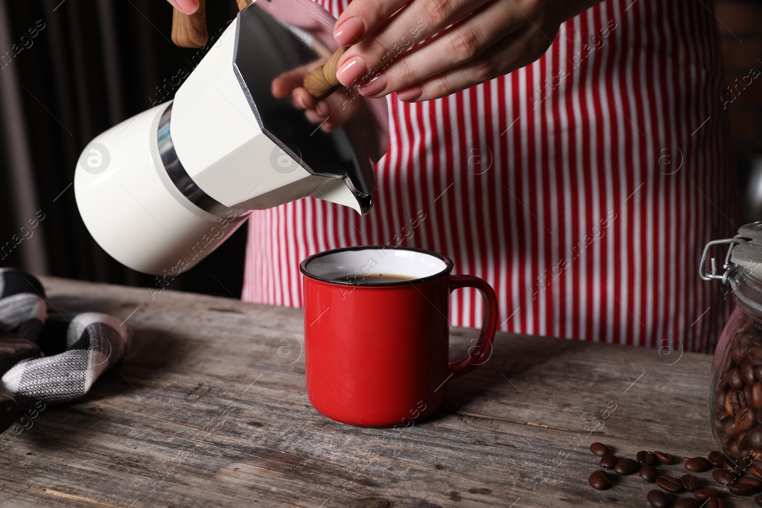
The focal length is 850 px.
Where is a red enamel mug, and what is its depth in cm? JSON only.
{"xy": [384, 333], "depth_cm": 44.1}
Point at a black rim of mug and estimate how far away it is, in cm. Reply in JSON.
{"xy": [376, 248], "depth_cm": 50.2}
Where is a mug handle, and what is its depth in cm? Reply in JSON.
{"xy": [486, 324], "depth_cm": 48.3}
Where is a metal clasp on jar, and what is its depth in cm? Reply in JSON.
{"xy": [727, 263], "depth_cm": 42.2}
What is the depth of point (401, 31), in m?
0.429
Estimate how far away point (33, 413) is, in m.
0.465
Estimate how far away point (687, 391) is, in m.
0.493
